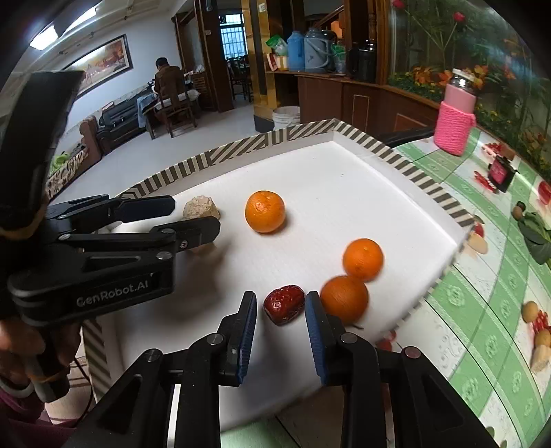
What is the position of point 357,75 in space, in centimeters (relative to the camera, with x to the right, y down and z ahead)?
(50.7, -107.0, 95.0)

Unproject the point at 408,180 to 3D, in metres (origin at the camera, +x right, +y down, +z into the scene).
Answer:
(0.146, -0.073, 0.196)

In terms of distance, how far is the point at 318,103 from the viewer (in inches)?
48.98

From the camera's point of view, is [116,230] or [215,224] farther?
[116,230]

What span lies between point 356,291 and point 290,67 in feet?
5.858

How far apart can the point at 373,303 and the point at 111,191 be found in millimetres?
2656

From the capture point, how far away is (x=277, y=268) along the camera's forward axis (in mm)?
159

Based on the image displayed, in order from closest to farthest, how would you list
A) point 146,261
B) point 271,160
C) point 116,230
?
point 146,261 → point 116,230 → point 271,160

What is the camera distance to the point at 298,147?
0.850 ft

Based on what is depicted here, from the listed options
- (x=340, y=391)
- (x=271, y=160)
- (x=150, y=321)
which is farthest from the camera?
(x=271, y=160)

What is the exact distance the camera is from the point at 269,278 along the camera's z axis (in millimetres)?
154

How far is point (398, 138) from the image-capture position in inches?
12.10

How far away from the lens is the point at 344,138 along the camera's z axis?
0.253 m

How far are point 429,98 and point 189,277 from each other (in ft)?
4.580

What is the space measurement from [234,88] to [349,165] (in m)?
4.298

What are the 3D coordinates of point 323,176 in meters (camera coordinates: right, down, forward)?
(0.052, -0.077, 0.226)

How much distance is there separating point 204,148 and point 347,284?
94.01 inches

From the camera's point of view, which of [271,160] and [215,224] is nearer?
[215,224]

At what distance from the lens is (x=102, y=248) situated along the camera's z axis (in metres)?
0.078

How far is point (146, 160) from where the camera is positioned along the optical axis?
214.2 cm

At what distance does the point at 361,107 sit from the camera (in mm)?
1091

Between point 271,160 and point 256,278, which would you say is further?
point 271,160

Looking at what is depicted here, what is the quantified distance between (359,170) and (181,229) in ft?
0.689
